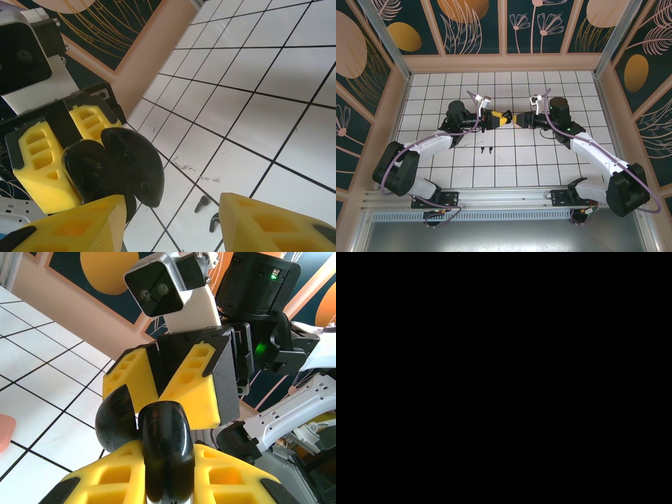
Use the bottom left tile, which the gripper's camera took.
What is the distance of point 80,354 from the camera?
0.57m

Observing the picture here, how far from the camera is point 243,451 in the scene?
1.336 ft

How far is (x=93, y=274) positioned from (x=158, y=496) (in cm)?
69.9

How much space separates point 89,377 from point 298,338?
443mm

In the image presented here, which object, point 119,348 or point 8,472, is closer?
point 8,472

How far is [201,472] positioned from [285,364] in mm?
224

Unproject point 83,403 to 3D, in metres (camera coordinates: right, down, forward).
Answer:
(-0.177, 0.051, 0.436)

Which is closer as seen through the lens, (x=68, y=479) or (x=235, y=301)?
(x=68, y=479)

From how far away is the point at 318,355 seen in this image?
28.2 cm

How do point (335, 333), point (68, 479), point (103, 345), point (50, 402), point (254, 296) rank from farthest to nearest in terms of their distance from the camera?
1. point (103, 345)
2. point (50, 402)
3. point (335, 333)
4. point (254, 296)
5. point (68, 479)

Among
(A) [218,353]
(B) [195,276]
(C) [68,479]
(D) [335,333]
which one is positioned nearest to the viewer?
(C) [68,479]

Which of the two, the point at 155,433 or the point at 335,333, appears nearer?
the point at 155,433

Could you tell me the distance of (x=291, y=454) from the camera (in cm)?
93.6

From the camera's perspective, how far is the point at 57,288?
65.1 cm

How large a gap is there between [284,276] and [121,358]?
0.17 metres

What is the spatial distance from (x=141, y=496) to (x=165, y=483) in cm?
1.2

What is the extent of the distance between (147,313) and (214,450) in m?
0.13

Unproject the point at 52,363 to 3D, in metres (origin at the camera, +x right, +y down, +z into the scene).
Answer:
(-0.260, -0.034, 0.470)

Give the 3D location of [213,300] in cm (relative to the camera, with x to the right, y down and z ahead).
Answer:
(3.8, -6.5, 17.1)

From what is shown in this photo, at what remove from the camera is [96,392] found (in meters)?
0.49

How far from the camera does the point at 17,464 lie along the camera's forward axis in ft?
0.91

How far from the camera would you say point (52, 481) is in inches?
11.27

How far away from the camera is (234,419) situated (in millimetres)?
142
